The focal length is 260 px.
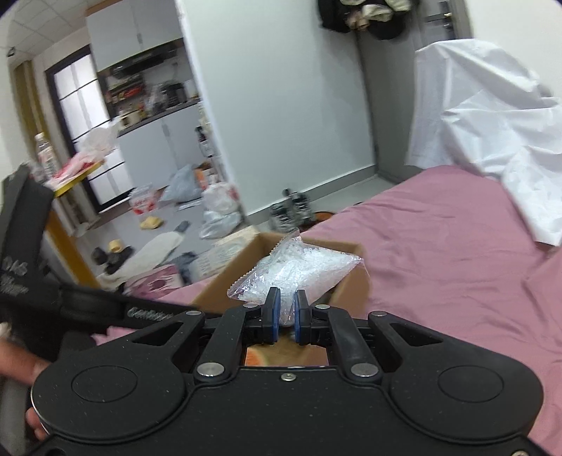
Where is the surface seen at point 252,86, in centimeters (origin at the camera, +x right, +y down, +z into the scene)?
(-17.7, -72.7, 116.0)

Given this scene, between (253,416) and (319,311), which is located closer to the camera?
(253,416)

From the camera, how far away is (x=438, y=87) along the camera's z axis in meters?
0.58

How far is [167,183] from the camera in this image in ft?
7.44

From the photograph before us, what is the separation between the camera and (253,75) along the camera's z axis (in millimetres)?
1135

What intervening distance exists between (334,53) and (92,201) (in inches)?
110.27

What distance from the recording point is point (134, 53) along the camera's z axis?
5.572 ft

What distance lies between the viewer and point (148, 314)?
0.401 ft

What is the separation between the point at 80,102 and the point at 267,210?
7.944 feet

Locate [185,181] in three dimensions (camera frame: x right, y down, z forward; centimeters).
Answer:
(-82.5, -40.1, 196.8)

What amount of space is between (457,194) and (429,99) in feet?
1.21

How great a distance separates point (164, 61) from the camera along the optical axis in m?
2.06

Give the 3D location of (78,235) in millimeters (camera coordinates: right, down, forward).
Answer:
(-2228, 39, 2132)

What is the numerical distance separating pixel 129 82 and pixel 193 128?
95.8cm

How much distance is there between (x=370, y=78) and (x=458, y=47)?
88.8cm

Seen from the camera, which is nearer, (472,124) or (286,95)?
(472,124)

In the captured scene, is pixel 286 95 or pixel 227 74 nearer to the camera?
pixel 227 74

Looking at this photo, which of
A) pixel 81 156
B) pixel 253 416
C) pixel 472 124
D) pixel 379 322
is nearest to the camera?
pixel 253 416

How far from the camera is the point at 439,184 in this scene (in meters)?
0.51

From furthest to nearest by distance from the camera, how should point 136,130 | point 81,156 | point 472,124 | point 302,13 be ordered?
point 136,130 → point 302,13 → point 81,156 → point 472,124

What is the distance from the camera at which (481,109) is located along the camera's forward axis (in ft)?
1.67

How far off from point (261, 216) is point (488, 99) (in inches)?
48.15

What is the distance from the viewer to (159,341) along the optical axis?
73mm
